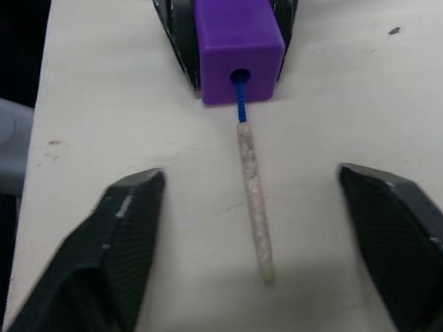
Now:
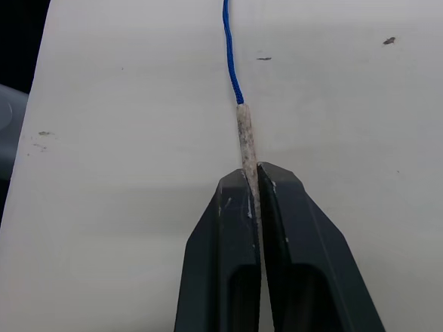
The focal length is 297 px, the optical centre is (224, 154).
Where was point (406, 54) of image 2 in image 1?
[412, 44]
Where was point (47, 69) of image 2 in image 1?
[51, 78]
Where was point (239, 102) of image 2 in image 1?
moved
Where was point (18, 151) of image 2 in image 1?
[28, 162]
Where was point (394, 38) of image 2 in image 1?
[399, 28]
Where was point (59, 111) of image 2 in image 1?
[68, 119]
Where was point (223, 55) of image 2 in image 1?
hidden
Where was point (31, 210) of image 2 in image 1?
[46, 221]
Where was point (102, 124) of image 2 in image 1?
[112, 129]
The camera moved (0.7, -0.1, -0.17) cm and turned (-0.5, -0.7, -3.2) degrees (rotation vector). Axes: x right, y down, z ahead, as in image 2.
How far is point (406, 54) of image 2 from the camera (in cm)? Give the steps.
In image 1: (412, 44)
Lens distortion: small
Corrected for the turn = (412, 44) rotated by (0.5, 0.7, 3.2) degrees = (424, 51)
Parallax in x = 424 − 406 = 18 px
Pixels from centre = 424 − 224 = 200 px
Depth = (focal length × move right − pixels from centre × move ahead) / parallax = (297 × 0.7 − 200 × (-0.17)) / 18 = (207.9 − (-34)) / 18 = 241.9 / 18 = 13.4 cm
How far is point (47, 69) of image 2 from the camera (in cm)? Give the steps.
In image 1: (51, 78)
Lens distortion: small
Corrected for the turn = (51, 78) rotated by (0.5, 0.7, 3.2) degrees = (60, 66)
Parallax in x = 60 − 47 = 13 px
Pixels from centre = 60 − 224 = -164 px
Depth = (focal length × move right − pixels from centre × move ahead) / parallax = (297 × 0.7 − (-164) × (-0.17)) / 13 = (207.9 − 27.88) / 13 = 180.02 / 13 = 13.8 cm
